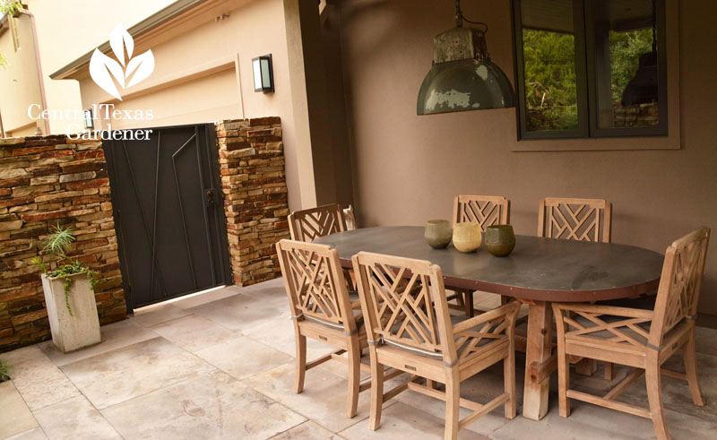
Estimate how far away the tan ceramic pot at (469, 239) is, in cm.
349.0
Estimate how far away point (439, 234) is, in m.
3.650
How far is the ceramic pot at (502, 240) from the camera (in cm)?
335.7
